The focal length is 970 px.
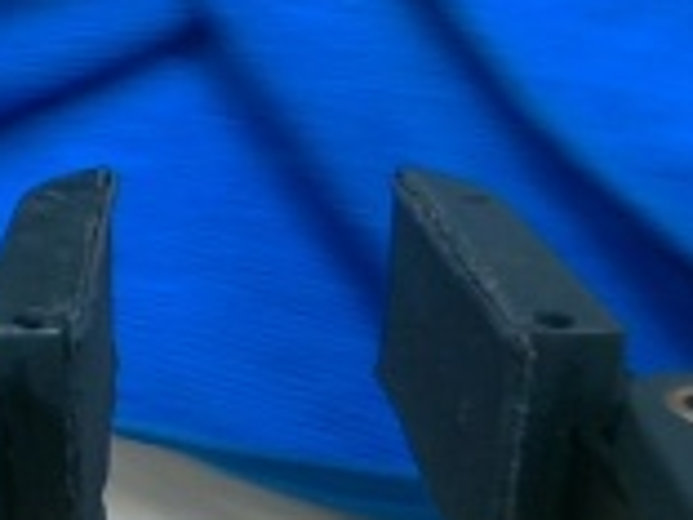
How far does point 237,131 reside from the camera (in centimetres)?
19.0

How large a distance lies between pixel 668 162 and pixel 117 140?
0.10 meters

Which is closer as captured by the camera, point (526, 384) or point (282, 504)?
point (526, 384)

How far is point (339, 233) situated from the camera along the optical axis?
0.18m

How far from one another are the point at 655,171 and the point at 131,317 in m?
0.09

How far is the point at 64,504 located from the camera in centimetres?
7.3

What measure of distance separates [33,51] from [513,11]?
3.75 inches

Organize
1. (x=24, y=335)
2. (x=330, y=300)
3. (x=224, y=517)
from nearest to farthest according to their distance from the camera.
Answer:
(x=24, y=335) → (x=224, y=517) → (x=330, y=300)

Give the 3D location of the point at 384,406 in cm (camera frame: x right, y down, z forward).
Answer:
(0.5, 2.3, 16.2)

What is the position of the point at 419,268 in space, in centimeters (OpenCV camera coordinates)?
(0.6, 0.1, 9.4)

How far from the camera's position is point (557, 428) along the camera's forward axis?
0.254ft

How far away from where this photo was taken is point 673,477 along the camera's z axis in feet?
0.22

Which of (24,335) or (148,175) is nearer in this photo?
(24,335)

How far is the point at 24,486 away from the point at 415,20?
0.474 ft

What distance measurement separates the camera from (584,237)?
0.18m

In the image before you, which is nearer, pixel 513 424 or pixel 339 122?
pixel 513 424

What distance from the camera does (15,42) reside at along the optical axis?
176mm

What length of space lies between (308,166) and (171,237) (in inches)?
1.15

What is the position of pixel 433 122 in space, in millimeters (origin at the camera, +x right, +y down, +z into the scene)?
(15, -26, 185)

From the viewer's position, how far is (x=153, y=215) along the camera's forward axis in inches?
6.94

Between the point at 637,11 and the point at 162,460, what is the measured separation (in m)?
0.13

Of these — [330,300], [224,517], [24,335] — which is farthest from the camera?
[330,300]

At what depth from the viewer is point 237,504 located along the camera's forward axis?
15.1cm
